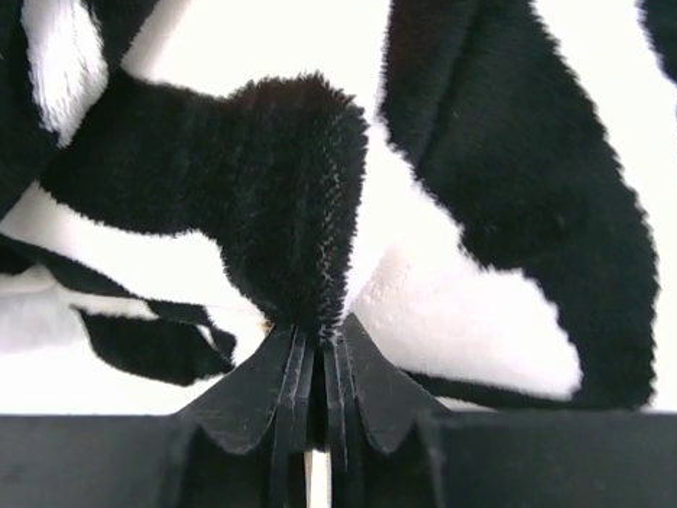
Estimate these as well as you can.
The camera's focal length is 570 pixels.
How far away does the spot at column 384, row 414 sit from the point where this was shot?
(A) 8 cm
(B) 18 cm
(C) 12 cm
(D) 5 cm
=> (A) 8 cm
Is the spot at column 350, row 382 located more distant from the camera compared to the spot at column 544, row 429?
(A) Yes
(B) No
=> (A) Yes
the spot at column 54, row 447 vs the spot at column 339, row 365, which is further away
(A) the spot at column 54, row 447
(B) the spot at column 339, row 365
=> (B) the spot at column 339, row 365
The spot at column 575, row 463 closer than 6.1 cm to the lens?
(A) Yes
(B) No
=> (A) Yes
